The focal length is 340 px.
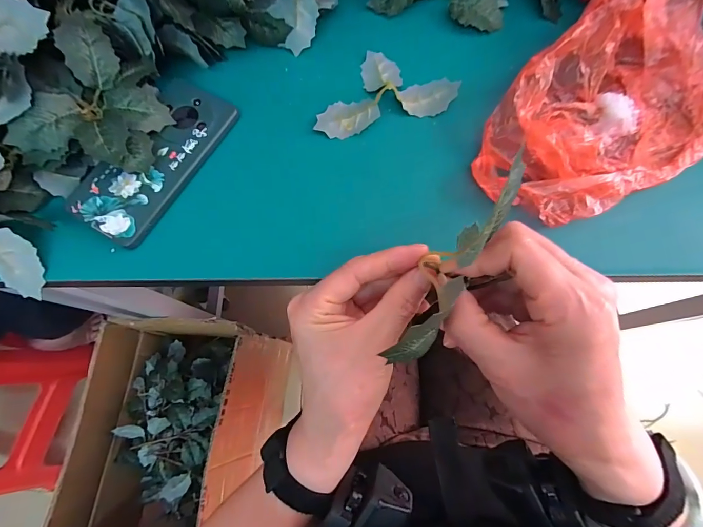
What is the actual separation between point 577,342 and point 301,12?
37.0cm

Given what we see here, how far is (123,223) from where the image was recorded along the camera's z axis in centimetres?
29.4

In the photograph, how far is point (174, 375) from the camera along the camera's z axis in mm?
743

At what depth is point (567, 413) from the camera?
0.506 ft

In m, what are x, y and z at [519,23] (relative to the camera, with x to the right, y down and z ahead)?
(0.174, -0.248, 0.356)

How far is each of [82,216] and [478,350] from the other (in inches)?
12.93

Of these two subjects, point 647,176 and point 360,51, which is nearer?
point 647,176

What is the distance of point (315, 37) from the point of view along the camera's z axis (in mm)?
358

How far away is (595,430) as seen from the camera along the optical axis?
15.3 centimetres

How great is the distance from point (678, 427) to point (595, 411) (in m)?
1.184

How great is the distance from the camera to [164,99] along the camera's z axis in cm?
32.6

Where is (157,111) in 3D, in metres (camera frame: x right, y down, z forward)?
(-0.177, -0.138, 0.314)

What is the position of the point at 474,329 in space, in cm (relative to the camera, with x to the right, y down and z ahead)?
(6.1, 3.3, 16.9)

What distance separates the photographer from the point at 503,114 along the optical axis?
0.297 metres

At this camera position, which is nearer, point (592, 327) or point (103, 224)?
point (592, 327)

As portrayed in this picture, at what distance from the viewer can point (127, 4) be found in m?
0.313

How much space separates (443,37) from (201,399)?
0.783 m

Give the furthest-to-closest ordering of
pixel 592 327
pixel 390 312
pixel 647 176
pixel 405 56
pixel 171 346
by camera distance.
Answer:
pixel 171 346 > pixel 405 56 > pixel 647 176 > pixel 390 312 > pixel 592 327

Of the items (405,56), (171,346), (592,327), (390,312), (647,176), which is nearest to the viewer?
(592,327)

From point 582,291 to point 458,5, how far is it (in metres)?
0.348

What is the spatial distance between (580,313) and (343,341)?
0.113 metres

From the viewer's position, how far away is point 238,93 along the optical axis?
33.9cm

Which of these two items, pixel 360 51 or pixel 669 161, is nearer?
pixel 669 161
